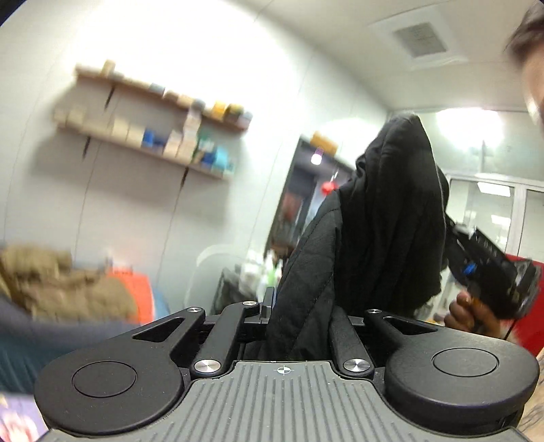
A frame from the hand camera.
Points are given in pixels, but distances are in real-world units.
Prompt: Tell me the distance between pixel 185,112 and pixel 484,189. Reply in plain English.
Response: Approximately 2.7 m.

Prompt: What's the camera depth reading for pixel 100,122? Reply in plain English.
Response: The camera is 1.1 m from pixel 100,122.

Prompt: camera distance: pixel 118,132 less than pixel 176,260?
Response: yep

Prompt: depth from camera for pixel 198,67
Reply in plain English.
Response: 1.4 m, roughly.

